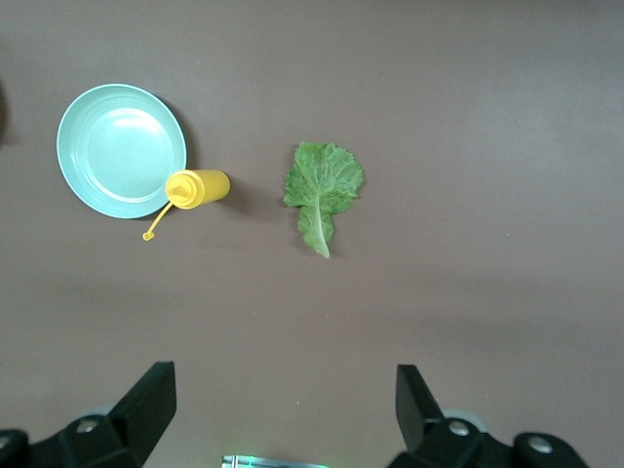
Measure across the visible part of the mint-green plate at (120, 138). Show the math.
Actual size ≈ 19.8 cm
Opposite edges: (90, 206), (149, 92)
Size in pixels = √((149 - 90)² + (206 - 92)²) = 128 px
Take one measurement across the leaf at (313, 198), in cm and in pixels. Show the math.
Actual size ≈ 14.1 cm
Opposite edges: (299, 230), (339, 146)
Size in pixels = √((339 - 299)² + (230 - 146)²) = 93 px
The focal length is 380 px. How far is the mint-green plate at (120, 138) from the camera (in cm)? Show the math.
Depth = focal length · actual size / size in pixels = 380 · 19.8 / 128 = 58.8 cm
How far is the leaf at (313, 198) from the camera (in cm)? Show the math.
Depth = focal length · actual size / size in pixels = 380 · 14.1 / 93 = 57.6 cm
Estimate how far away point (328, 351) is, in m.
0.638
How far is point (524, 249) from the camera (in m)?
0.594
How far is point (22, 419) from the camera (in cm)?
68.4
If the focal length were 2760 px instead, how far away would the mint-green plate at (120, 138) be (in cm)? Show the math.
Depth = focal length · actual size / size in pixels = 2760 · 19.8 / 128 = 426.9 cm
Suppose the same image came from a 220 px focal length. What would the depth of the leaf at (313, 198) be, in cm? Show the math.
Depth = focal length · actual size / size in pixels = 220 · 14.1 / 93 = 33.4 cm
